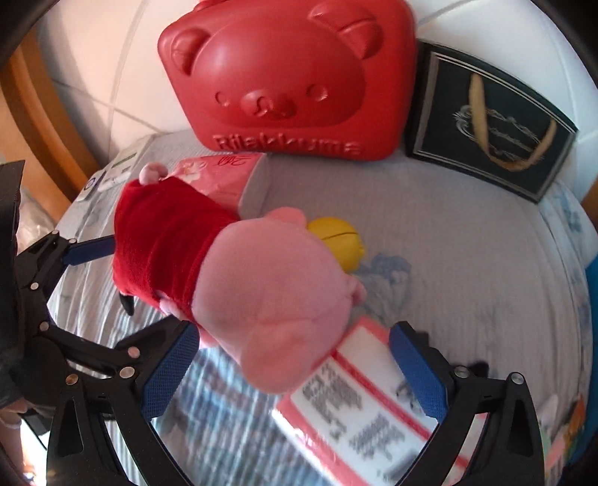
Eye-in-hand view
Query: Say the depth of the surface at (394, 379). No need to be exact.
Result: Roughly 9 centimeters.
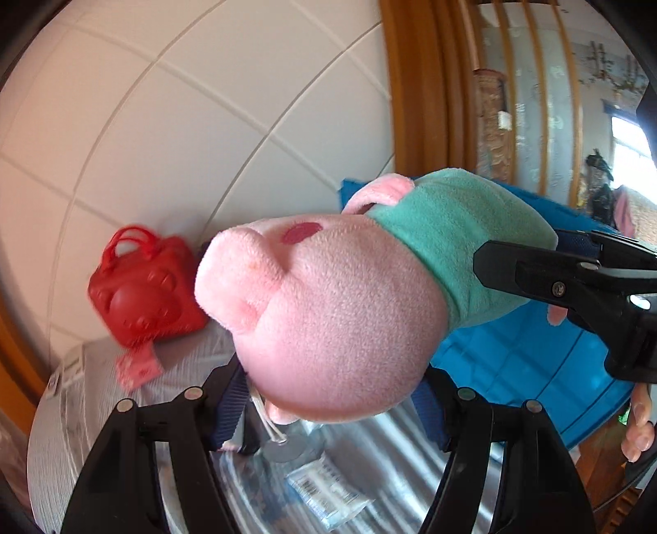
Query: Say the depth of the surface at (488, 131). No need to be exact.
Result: Roughly 91 centimeters.
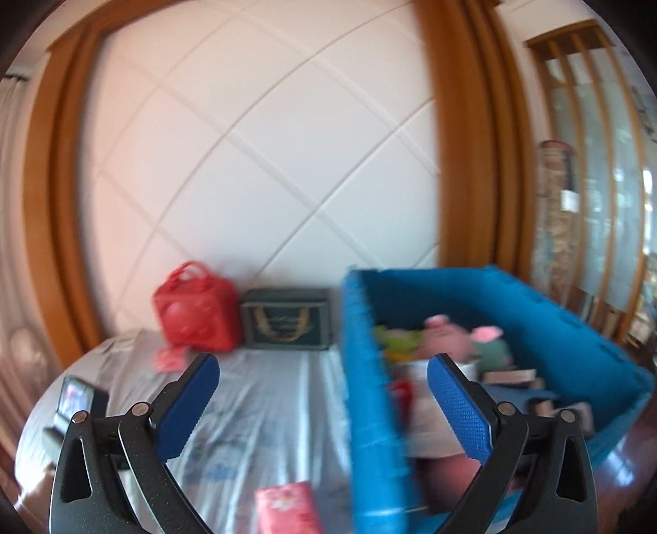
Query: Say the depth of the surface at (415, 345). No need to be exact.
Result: Roughly 47 centimeters.
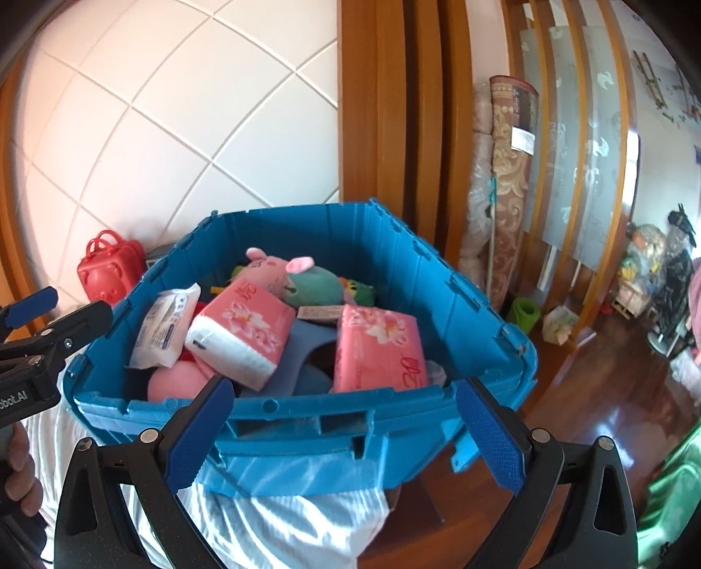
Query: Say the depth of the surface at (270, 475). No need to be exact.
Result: Roughly 26 centimeters.
